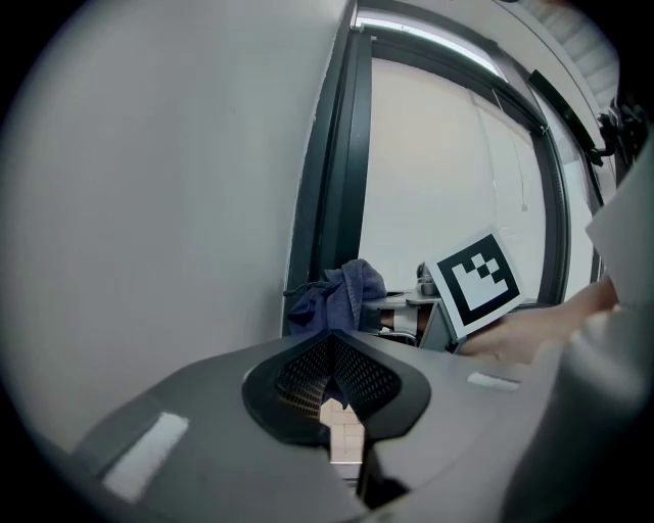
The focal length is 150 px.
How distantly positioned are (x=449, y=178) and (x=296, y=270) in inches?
16.16

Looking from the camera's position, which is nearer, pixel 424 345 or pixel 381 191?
pixel 424 345

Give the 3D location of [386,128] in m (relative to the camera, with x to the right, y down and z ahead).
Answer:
(0.150, -0.343, 0.321)

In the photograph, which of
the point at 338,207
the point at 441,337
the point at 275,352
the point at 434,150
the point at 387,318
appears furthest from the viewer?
the point at 434,150

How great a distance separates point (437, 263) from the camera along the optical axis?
121mm

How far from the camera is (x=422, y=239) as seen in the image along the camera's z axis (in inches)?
12.53

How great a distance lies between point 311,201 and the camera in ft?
0.733

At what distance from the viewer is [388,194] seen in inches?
12.90

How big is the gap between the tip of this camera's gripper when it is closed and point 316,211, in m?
0.167

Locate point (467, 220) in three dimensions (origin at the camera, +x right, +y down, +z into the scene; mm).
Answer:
(332, -92, 294)

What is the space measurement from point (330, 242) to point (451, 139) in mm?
441

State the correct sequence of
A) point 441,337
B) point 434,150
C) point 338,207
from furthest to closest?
point 434,150 > point 338,207 > point 441,337

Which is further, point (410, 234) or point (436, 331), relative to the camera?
point (410, 234)

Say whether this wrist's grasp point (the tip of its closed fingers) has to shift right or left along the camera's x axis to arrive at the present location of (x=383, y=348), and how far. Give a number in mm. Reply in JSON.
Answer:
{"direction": "right", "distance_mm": 22}

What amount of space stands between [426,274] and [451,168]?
0.338m

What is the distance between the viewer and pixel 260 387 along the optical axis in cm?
4.8

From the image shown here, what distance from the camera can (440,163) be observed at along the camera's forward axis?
0.987ft

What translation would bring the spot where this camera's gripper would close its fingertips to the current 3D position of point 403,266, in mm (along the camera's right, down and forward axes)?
(156, -36, 216)

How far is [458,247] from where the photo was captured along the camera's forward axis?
11.3cm

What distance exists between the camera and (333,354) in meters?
0.096

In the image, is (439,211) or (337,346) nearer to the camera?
(337,346)

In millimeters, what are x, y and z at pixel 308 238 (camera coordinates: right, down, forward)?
(-32, -29, 226)

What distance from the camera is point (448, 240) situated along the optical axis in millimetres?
307

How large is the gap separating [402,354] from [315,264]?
0.582 feet

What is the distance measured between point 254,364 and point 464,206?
1.525 ft

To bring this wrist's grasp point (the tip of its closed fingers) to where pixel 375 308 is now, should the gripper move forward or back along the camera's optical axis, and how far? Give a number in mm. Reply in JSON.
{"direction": "forward", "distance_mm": 49}

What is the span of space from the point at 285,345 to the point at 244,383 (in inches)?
1.37
